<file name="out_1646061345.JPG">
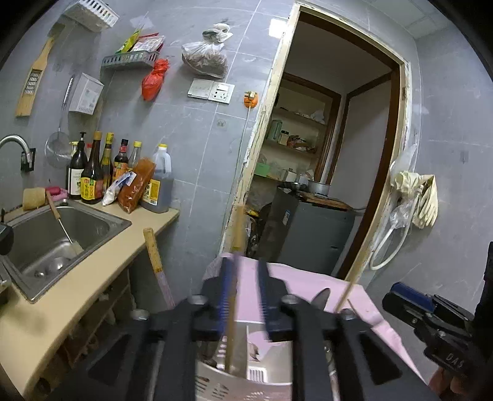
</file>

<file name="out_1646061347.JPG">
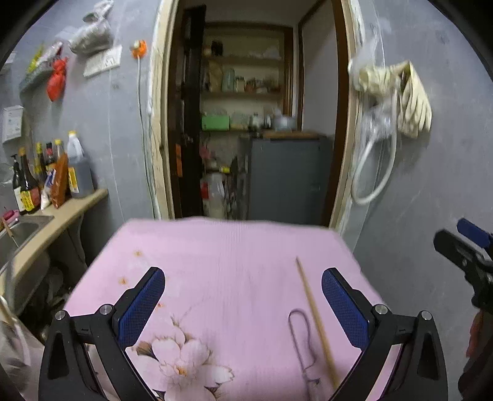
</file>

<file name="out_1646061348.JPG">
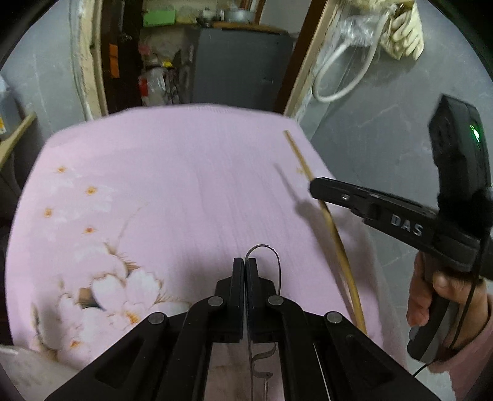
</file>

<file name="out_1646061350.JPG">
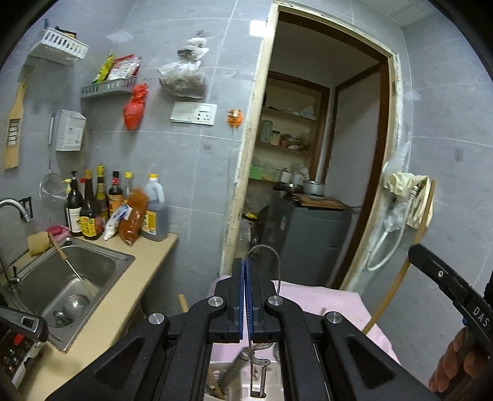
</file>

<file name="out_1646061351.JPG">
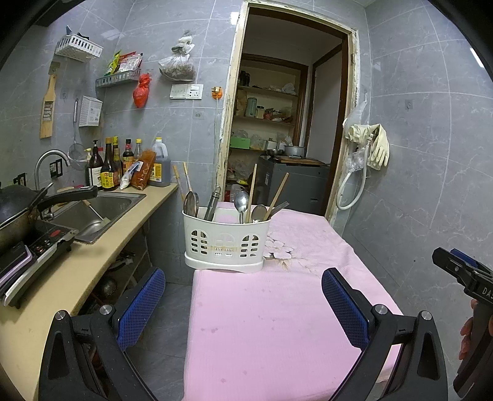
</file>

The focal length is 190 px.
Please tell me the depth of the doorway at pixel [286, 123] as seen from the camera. About 82.0 inches from the camera.
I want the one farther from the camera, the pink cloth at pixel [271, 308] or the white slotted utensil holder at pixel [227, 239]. The white slotted utensil holder is deeper.
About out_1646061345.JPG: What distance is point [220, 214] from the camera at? I'd say 30.2 inches.
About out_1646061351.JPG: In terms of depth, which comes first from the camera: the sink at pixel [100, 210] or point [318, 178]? That would be the sink at pixel [100, 210].
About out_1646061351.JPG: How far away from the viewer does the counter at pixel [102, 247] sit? 15.4 inches.
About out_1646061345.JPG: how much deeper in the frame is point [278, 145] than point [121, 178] Close to 54.8 inches.
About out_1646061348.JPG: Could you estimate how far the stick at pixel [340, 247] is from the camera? Its depth is about 6.4 inches.
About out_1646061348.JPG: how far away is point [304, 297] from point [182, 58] 52.8 inches or so.
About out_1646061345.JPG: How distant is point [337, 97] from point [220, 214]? approx 77.8 inches
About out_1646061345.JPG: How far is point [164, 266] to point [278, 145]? Roughly 67.4 inches.
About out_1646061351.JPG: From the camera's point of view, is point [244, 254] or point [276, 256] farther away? Point [276, 256] is further.
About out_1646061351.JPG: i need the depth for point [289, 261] Estimated at 18.9 inches.
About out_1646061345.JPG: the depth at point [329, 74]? Roughly 60.4 inches.
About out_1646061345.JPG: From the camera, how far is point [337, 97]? 65.4 inches or so.
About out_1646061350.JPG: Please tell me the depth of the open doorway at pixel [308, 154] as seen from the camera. It's roughly 77.6 inches from the lens.
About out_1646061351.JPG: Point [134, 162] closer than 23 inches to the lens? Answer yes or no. No.
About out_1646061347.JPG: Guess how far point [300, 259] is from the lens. Somewhere near 12.2 inches.
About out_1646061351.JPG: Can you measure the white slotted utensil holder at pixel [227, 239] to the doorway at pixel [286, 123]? They're about 83.9 inches apart.
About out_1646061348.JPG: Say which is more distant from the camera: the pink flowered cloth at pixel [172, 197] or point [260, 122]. Point [260, 122].
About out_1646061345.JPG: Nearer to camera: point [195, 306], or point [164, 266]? Should be point [195, 306].
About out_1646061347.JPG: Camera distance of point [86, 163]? Roughly 19.2 inches from the viewpoint.
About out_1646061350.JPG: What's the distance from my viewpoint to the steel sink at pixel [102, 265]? The camera is 20.1 inches from the steel sink at pixel [102, 265].
